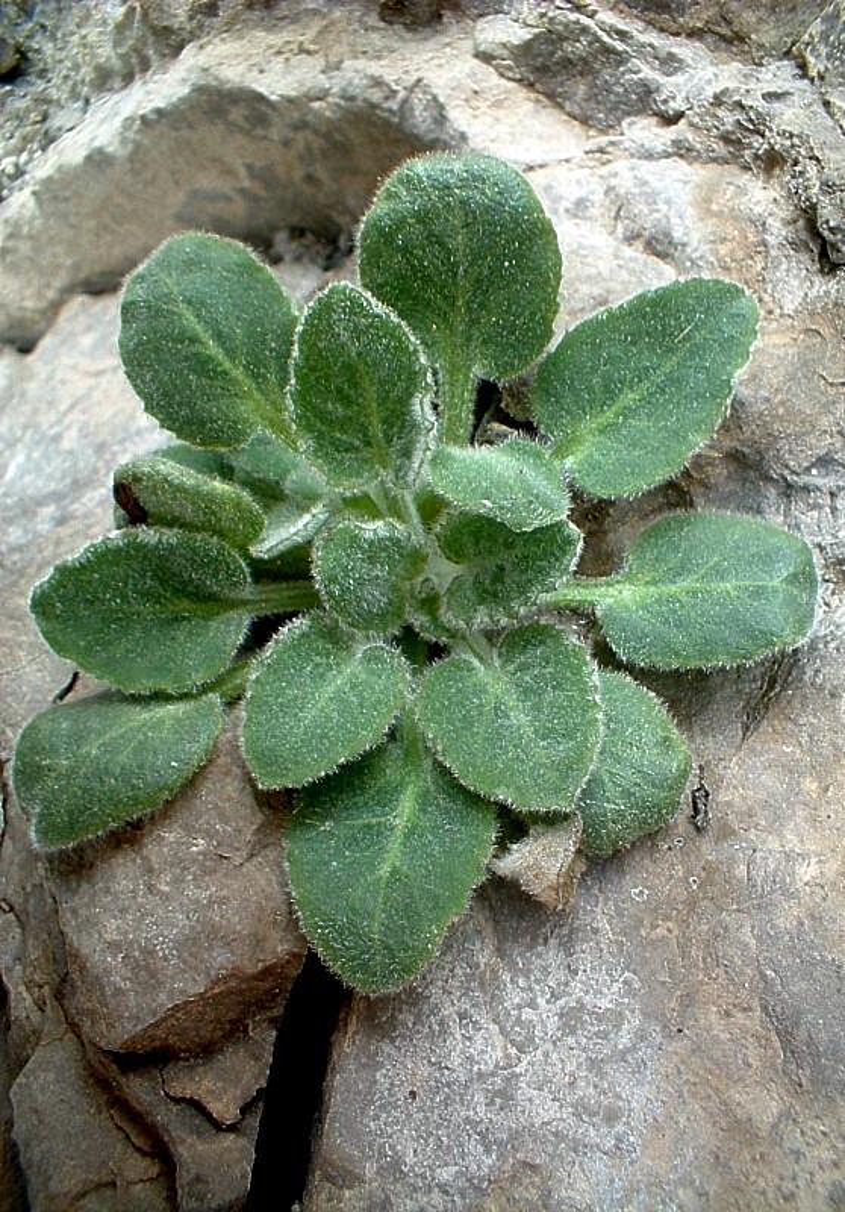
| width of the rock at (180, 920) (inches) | 2.0 |
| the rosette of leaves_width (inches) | 5.1 |
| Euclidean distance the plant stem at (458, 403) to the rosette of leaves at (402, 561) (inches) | 1.3 |
